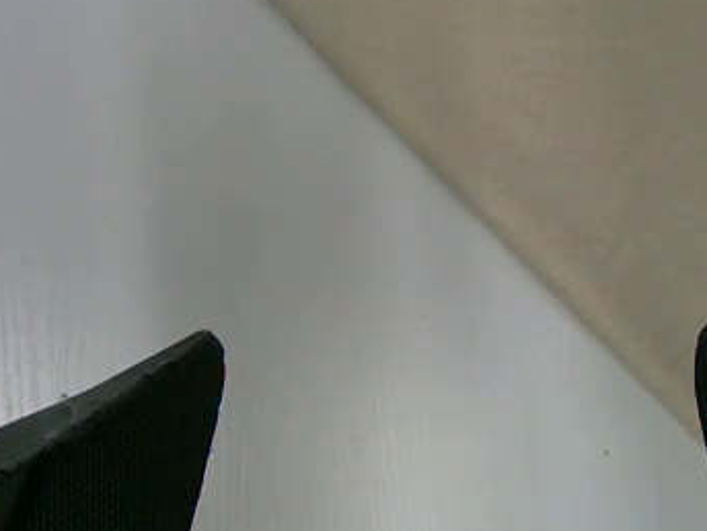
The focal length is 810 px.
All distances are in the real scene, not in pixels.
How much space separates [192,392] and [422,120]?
0.309 meters

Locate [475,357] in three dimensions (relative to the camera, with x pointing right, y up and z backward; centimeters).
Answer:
(6.6, -4.8, -42.6)

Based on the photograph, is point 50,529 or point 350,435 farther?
point 350,435

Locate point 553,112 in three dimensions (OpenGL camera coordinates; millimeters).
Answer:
(113, 87, -443)

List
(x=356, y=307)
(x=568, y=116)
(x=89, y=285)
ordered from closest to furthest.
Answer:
(x=89, y=285)
(x=356, y=307)
(x=568, y=116)

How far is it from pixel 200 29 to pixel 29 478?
0.340 metres

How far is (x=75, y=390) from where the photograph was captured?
1.239 feet

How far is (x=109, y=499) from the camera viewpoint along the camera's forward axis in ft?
0.357

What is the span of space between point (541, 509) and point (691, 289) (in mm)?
158

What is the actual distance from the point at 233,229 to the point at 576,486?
0.758 feet

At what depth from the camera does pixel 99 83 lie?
387 millimetres

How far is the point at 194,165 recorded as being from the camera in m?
0.395

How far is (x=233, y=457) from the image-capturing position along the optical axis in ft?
1.287

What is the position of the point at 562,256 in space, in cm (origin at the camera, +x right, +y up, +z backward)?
(11.7, 0.5, -44.1)

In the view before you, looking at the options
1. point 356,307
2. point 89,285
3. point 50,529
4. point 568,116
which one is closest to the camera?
point 50,529

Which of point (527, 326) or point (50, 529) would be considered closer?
point (50, 529)

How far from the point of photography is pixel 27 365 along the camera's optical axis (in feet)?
1.225

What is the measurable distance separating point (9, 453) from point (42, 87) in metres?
0.319

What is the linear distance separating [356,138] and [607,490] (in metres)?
0.239

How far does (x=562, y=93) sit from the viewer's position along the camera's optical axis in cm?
44.6

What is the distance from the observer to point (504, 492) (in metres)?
0.426

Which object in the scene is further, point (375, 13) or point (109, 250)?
point (375, 13)

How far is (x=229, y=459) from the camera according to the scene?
1.286 feet
